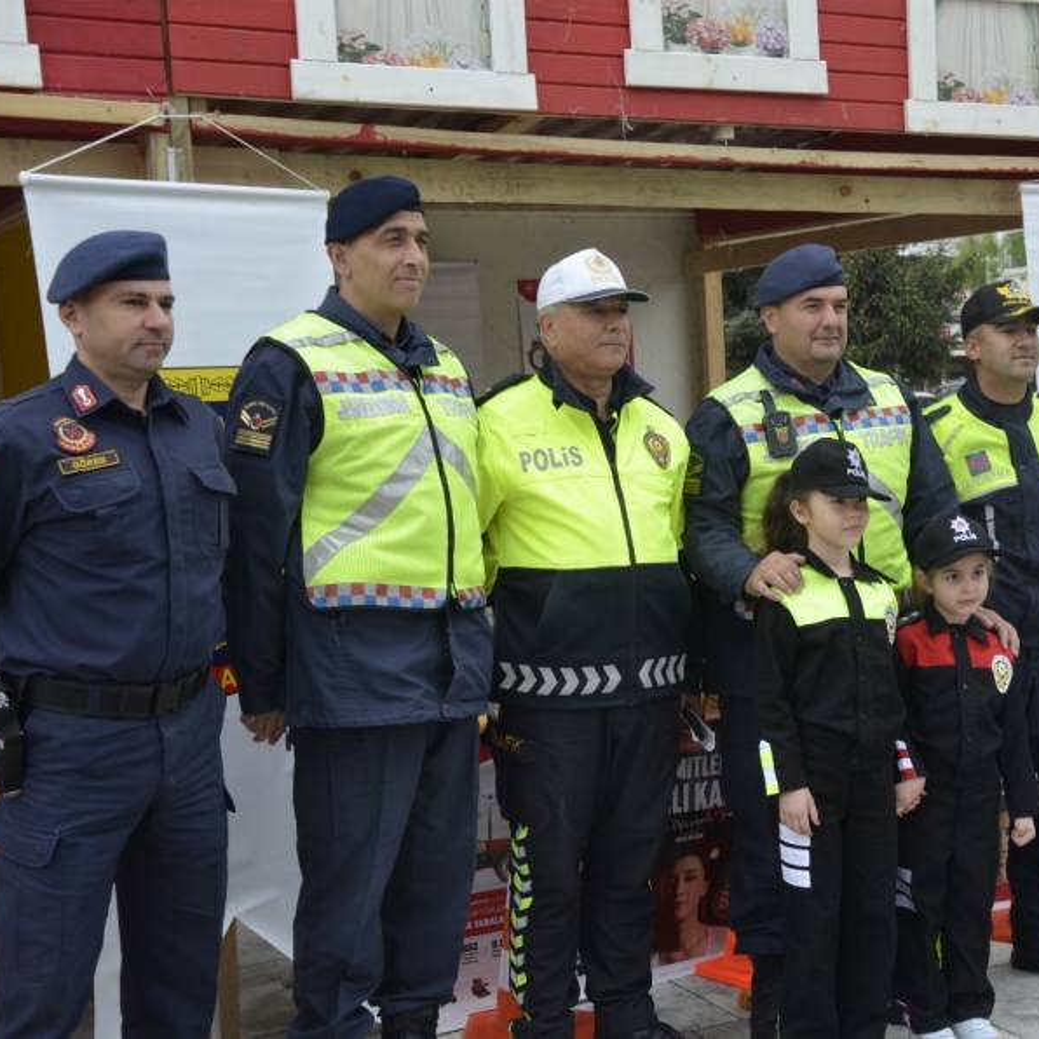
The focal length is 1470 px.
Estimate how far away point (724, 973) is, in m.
4.484
